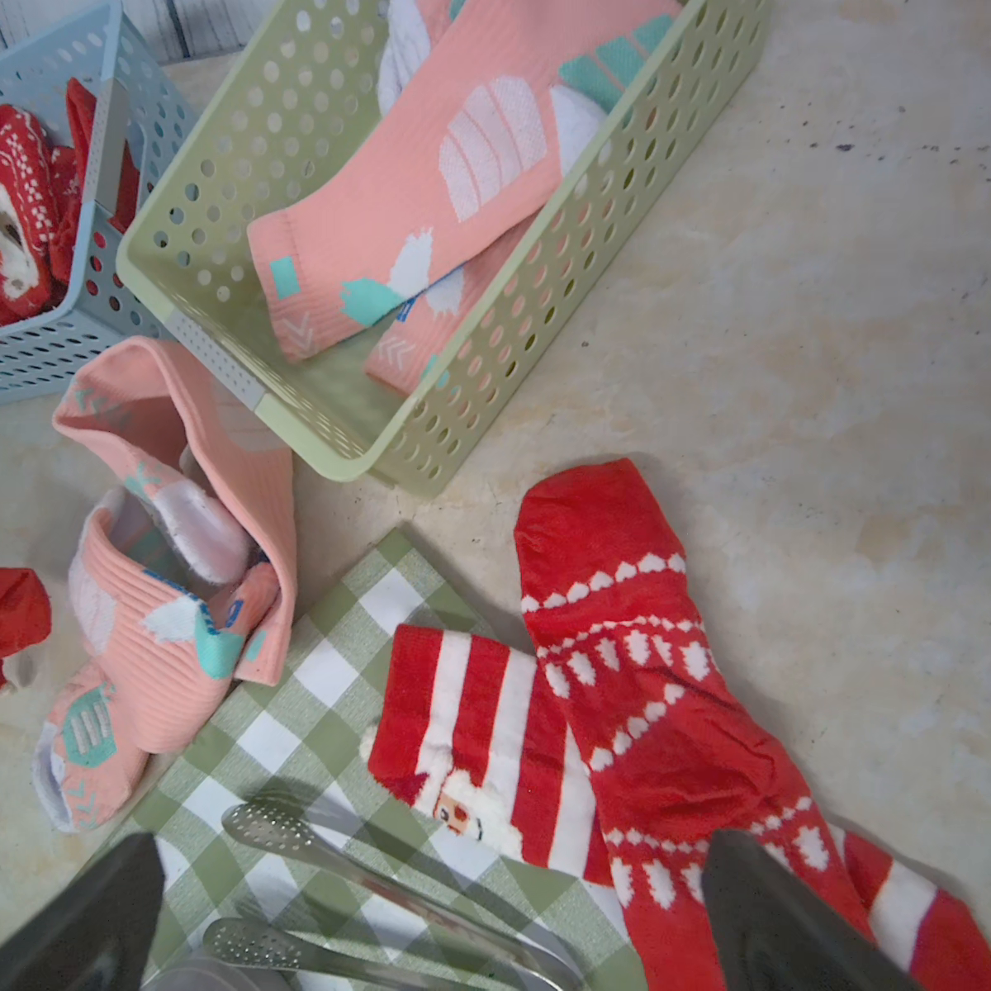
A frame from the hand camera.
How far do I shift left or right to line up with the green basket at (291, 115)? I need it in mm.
Close to 86 mm left.
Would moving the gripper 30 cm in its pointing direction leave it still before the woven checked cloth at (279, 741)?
nope
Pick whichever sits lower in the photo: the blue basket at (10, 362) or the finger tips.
In the photo, the finger tips appear lower than the blue basket at (10, 362).
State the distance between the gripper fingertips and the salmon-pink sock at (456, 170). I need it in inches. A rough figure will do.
Estimated at 11 in.
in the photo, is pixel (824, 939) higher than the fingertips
Nope.
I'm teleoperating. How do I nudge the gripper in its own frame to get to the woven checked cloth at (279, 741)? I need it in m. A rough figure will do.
It's 0.08 m left, 0.13 m down and 0.14 m forward.
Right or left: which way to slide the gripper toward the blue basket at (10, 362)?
Confirmed: left.
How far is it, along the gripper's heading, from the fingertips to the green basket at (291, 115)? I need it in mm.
315 mm forward.
